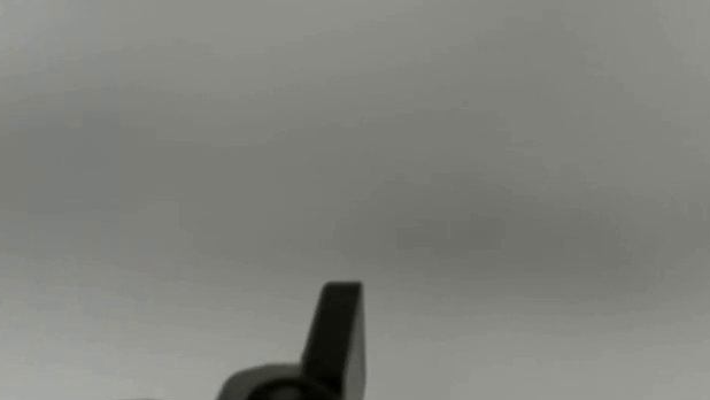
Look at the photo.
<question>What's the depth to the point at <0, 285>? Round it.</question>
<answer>I'd estimate 33 cm.</answer>
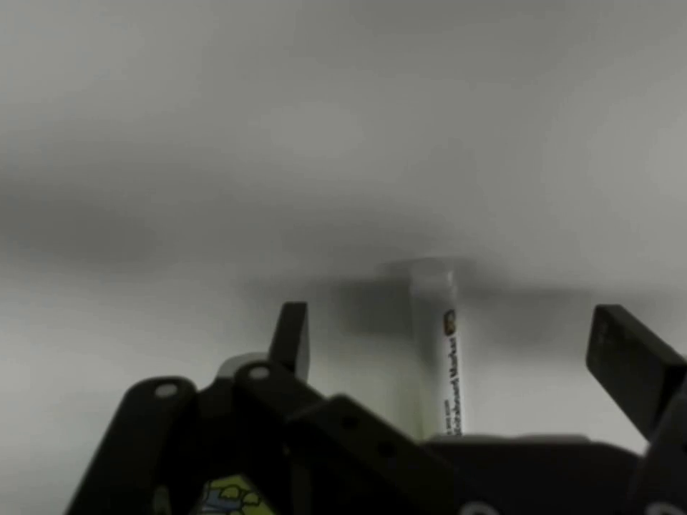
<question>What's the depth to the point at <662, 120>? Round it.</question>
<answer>I'd estimate 14 cm.</answer>
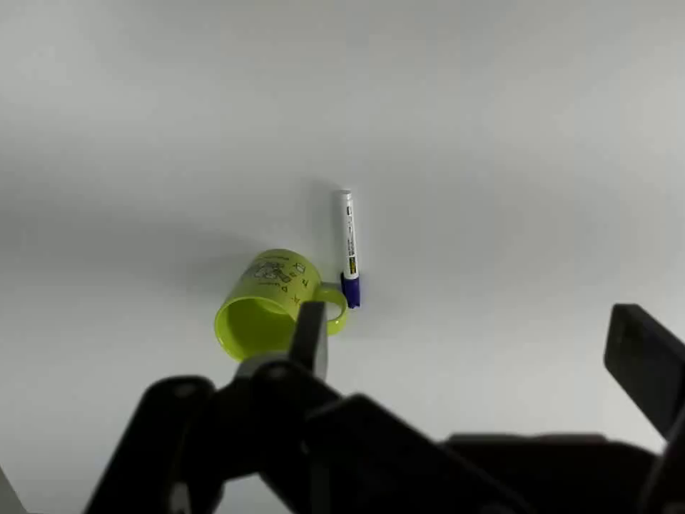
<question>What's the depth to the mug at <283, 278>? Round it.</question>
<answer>I'd estimate 52 cm.</answer>
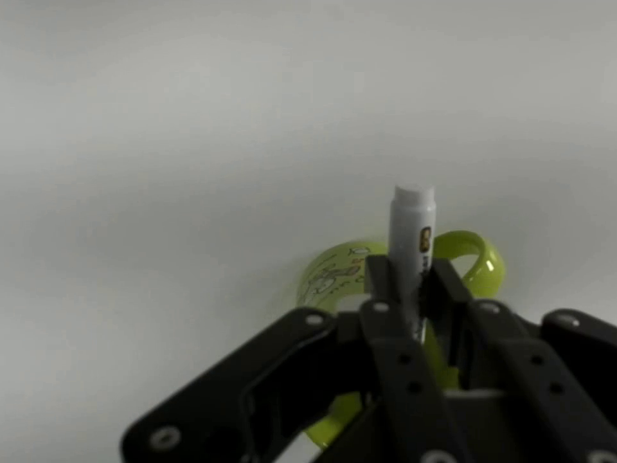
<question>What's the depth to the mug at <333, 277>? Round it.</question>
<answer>I'd estimate 25 cm.</answer>
